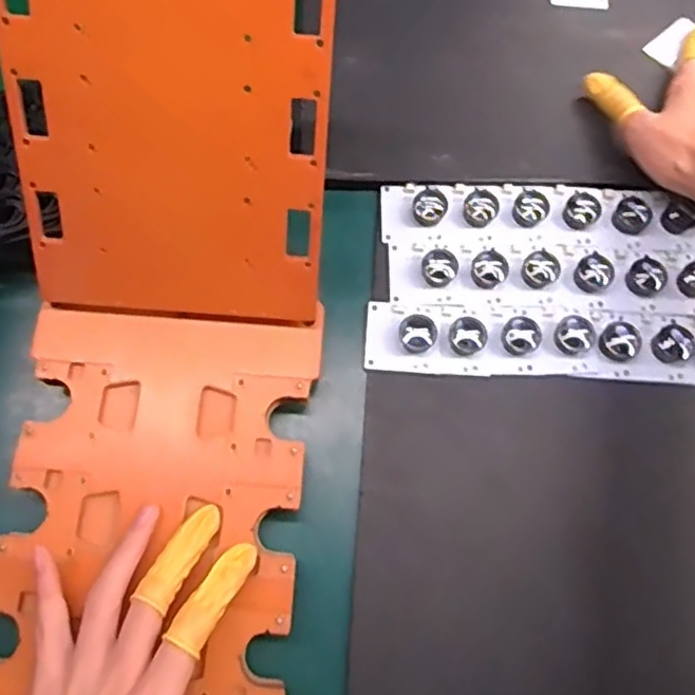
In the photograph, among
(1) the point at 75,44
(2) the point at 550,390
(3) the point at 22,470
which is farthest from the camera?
(2) the point at 550,390

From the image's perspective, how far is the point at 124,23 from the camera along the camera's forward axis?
297 mm

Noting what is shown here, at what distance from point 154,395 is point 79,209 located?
0.375 feet

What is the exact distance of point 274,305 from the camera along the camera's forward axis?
1.280 ft

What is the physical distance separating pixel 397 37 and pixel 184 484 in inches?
13.61

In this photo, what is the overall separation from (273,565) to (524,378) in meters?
0.186

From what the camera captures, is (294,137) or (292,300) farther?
(292,300)

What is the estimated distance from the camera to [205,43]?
302 millimetres

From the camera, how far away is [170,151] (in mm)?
338

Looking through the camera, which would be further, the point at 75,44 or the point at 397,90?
the point at 397,90

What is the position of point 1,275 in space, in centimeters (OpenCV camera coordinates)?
(-23.8, -5.0, 45.6)

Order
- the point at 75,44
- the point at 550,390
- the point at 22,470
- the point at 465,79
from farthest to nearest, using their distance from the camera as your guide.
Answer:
the point at 465,79 > the point at 550,390 > the point at 22,470 > the point at 75,44

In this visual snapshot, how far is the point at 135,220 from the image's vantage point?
36.3cm

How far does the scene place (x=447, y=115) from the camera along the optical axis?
47.3cm

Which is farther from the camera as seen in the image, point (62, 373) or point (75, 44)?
point (62, 373)

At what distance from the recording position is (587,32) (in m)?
0.493

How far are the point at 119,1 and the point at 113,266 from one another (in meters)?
0.147

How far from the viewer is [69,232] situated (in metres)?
0.368

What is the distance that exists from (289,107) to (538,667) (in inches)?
12.72

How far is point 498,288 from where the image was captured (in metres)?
0.450

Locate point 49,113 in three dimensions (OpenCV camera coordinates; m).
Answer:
(-0.151, -0.118, 0.326)

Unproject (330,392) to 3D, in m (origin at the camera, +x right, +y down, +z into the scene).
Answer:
(-0.012, 0.026, 0.435)

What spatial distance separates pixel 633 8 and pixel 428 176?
8.64 inches
